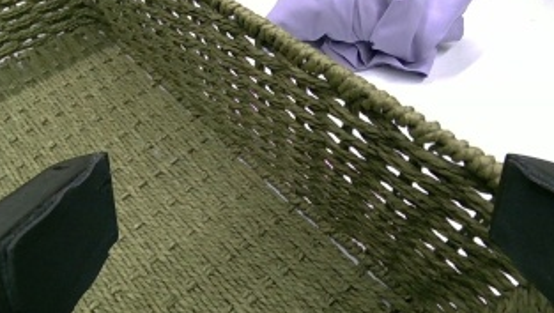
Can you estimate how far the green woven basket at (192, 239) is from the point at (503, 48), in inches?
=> 11.7 in
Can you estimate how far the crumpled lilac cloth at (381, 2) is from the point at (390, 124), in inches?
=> 6.6 in
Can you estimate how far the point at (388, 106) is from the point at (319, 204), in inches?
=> 4.0 in
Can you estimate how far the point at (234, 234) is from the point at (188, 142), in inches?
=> 3.1 in
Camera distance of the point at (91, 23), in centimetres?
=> 35.2 cm
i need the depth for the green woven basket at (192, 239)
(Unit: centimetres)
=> 22.7 cm
